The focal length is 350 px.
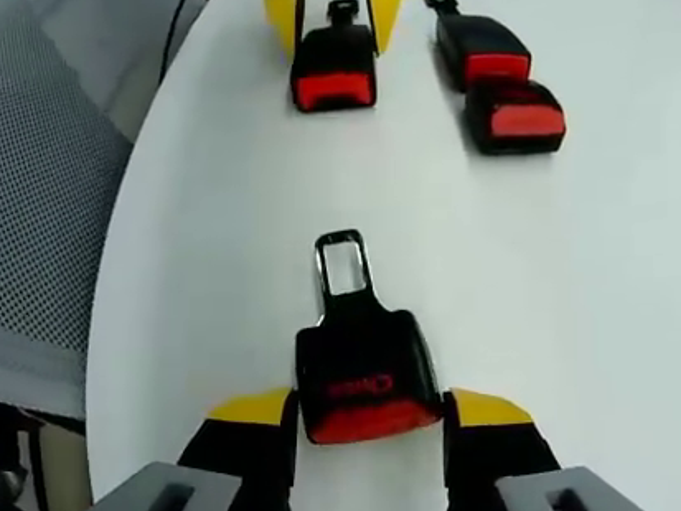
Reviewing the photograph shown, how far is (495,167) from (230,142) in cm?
16.3

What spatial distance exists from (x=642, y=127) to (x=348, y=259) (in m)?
0.24

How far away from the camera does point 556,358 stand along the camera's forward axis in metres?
0.14

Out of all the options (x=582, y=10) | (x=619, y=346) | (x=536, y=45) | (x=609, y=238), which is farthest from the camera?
(x=582, y=10)

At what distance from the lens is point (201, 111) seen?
0.23 m

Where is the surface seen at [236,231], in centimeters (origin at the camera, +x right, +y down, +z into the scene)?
(-5.6, -1.2, 18.3)

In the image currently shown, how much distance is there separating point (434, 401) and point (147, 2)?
439 millimetres

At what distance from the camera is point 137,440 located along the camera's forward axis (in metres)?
0.14

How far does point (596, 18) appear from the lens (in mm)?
240

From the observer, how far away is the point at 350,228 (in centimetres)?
17.5

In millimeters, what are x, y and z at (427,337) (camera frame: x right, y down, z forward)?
(38, 37, 150)

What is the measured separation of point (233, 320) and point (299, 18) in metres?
0.19

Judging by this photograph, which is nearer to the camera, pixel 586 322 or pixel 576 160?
pixel 586 322

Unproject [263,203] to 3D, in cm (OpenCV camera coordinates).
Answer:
(-4.3, -2.8, 18.7)

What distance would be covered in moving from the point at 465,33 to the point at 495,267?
15.5 centimetres

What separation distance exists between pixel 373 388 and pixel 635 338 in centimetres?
14.1

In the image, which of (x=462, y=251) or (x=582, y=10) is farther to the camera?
(x=582, y=10)

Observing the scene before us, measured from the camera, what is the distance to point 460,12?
247mm

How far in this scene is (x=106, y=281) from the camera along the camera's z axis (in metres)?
0.18

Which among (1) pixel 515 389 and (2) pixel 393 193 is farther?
(2) pixel 393 193

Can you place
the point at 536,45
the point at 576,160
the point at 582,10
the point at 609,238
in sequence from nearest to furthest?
the point at 609,238 → the point at 576,160 → the point at 536,45 → the point at 582,10

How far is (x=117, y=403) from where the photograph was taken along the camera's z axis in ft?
0.50

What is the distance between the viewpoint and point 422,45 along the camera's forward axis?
22.9cm
